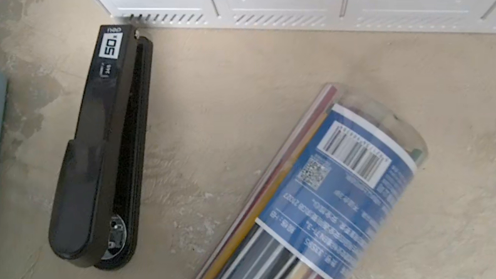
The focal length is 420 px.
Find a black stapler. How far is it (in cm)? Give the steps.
Position in the image: (98, 190)
Endpoints: (88, 266), (118, 25)
Size in the image = √((118 - 88)² + (266 - 25)²) = 243 px
Actual size ≈ 14.4 cm
Distance = focal length × actual size / size in the image = 420 × 14.4 / 243 = 24.9 cm
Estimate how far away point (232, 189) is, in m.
0.282
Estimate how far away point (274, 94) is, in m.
0.290
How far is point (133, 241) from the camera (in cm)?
28.3
